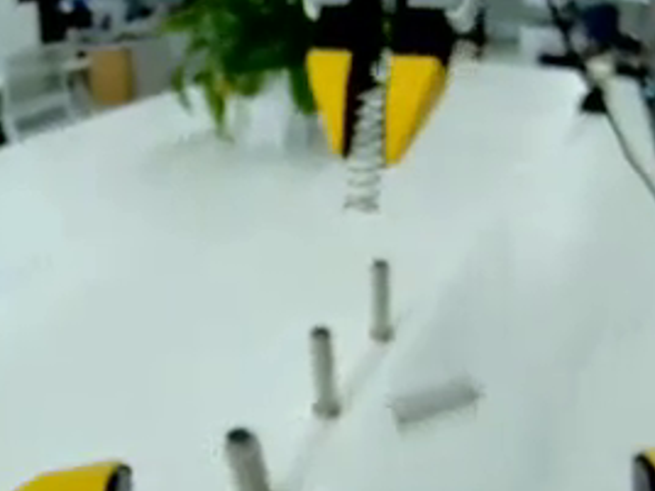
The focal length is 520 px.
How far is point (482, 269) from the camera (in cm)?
43.3
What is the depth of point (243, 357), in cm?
32.9
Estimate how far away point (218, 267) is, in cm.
44.1
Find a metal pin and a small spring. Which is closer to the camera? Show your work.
Metal pin: at (245, 458), depth ≈ 19.5 cm
Small spring: at (365, 162), depth ≈ 22.2 cm
Depths: 19.5 < 22.2
Answer: metal pin
